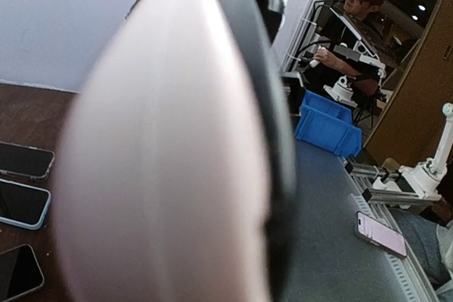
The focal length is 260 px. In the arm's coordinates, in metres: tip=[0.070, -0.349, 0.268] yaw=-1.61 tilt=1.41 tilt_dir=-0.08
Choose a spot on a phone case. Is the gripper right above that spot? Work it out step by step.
Phone case: pixel (31, 227)
Spot straight below the gripper: below the image
Gap right in the image ~ -0.226 m
Gap up in the image ~ 0.143 m
Image right, in the arm's axes = (cos(yaw), sin(yaw)) = (cos(-1.61), sin(-1.61)) = (-0.039, -0.999)
Image up, in the arm's axes = (-sin(yaw), cos(yaw)) = (0.999, -0.039)
Move = gap right * image right + gap up * image up = -0.226 * (-0.039, -0.999) + 0.143 * (0.999, -0.039) = (0.152, 0.220) m
Target = tip + move = (0.070, -0.349) + (0.152, 0.220) = (0.222, -0.129) m
Length of the move = sqrt(0.152**2 + 0.220**2) = 0.267 m
Lined up (within 0.02 m)? 0.267 >= 0.02, so no
